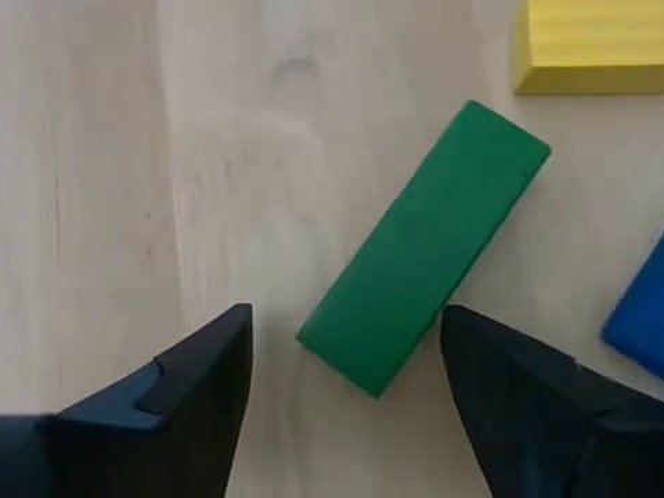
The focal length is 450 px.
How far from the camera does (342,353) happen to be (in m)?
0.105

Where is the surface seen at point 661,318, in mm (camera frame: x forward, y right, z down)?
(105, 75, 16)

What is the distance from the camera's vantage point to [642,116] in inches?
4.89

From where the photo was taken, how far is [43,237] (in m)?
0.127

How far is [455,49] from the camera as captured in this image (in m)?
0.130

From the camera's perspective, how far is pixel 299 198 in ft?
0.412

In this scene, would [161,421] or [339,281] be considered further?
[339,281]

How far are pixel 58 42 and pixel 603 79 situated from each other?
0.160m

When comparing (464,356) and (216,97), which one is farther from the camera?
(216,97)

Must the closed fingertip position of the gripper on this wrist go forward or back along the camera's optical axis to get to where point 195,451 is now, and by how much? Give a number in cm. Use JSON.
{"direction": "back", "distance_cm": 4.4}

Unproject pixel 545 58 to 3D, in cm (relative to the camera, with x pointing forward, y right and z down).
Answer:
(11.5, 5.3, -4.8)

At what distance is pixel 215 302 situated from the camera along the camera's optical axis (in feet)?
0.400

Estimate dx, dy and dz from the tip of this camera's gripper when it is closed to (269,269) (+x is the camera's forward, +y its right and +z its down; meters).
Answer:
(0.013, -0.022, -0.015)

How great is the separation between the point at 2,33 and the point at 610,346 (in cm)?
20.2

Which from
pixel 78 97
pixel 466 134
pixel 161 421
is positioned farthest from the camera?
pixel 78 97

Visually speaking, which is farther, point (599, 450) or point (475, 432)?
point (475, 432)

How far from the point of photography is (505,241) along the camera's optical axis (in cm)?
12.1

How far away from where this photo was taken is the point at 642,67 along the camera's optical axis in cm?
11.4

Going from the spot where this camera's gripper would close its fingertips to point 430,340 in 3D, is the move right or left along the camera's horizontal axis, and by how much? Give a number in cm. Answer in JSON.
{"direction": "right", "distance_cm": 2.1}

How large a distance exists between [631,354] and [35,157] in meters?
0.172

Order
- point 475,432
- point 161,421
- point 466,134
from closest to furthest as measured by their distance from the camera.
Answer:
1. point 161,421
2. point 475,432
3. point 466,134

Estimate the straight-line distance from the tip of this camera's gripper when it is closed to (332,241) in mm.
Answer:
26

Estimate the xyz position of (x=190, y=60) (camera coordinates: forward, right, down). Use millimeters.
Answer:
(134, -43, -57)

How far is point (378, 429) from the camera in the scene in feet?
0.376

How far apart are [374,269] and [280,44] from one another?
7.5 cm

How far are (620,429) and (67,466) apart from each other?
0.061 metres
